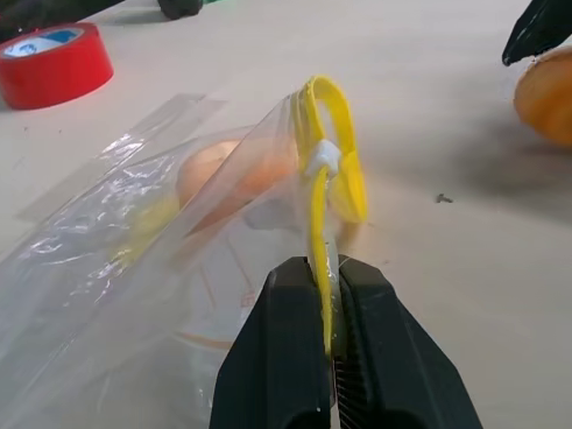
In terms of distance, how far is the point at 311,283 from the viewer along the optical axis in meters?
0.08

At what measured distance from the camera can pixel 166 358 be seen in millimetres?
161

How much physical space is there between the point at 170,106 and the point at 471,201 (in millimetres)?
245

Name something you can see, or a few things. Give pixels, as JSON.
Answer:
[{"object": "bagged snack", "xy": [233, 171]}]

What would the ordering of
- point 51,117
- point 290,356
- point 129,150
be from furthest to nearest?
point 51,117
point 129,150
point 290,356

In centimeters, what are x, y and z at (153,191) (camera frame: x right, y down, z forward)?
(-7.6, -1.3, 25.8)

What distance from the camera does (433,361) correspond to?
6.5 cm

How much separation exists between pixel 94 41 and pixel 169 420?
0.40m

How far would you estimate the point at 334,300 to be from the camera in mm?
78

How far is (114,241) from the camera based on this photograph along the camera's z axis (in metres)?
0.22

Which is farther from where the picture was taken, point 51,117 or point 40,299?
point 51,117

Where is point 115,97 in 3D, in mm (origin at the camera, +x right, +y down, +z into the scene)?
(-151, -104, 402)

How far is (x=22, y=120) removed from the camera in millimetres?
396

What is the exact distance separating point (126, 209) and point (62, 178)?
7.6 cm

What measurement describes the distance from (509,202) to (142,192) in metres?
0.19

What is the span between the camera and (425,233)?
199mm

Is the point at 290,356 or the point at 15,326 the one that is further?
the point at 15,326

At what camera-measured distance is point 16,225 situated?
0.25 meters
